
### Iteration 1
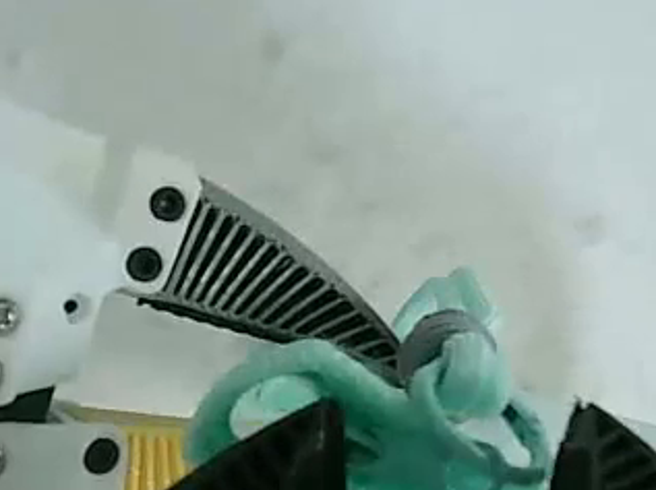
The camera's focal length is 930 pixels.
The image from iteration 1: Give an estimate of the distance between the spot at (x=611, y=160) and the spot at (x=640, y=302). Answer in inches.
Roughly 2.4 inches in a straight line.
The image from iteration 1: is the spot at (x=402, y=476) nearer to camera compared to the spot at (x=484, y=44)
Yes.

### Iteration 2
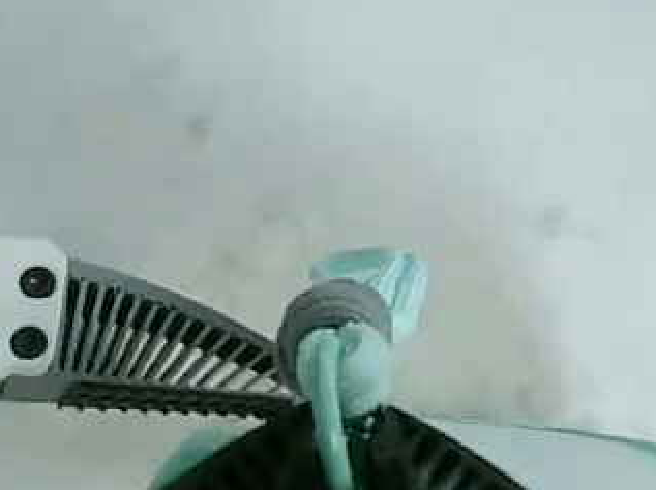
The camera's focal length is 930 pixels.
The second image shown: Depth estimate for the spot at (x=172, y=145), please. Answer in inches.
The camera is 14.7 inches from the spot at (x=172, y=145).
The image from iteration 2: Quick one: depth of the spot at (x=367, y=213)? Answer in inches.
It's about 14.7 inches away.
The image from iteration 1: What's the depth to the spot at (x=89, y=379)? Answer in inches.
The spot at (x=89, y=379) sits about 12.7 inches away.
